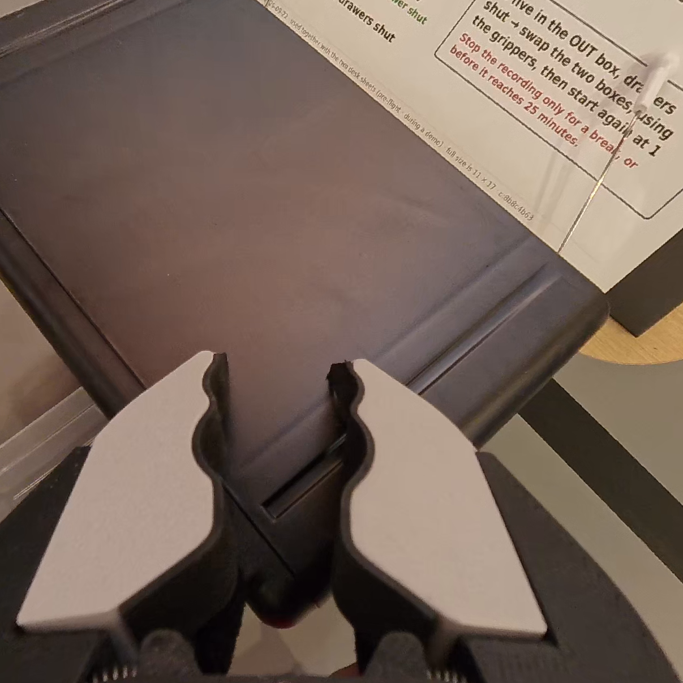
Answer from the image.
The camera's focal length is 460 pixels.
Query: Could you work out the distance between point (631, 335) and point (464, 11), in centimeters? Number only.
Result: 17.0
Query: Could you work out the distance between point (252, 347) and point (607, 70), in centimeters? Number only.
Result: 19.7
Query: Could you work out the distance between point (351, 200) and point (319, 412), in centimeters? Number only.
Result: 8.4
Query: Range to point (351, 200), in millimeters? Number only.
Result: 181
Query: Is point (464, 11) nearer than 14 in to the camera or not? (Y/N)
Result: Y.
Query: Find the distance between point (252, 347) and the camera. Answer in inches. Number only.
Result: 5.8
